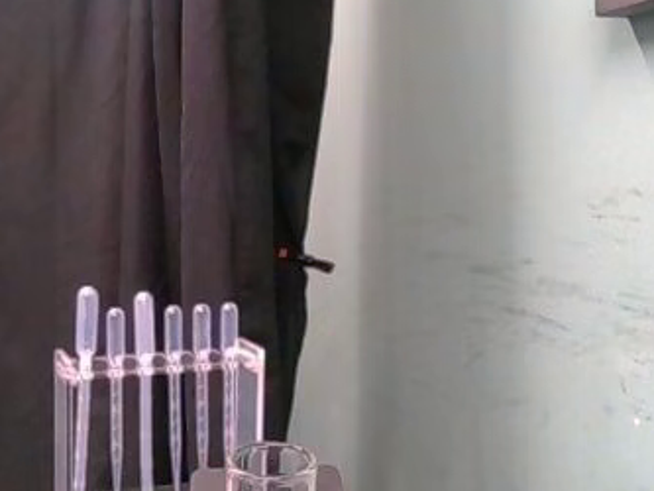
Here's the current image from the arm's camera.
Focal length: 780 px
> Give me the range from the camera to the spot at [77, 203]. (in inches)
around 45.8 in
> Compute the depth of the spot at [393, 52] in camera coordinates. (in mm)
around 1255 mm
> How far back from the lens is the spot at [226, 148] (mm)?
around 940 mm
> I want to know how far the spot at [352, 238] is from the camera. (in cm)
around 141.2 cm
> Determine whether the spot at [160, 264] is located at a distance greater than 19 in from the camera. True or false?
true
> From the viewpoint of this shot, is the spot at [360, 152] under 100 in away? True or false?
true
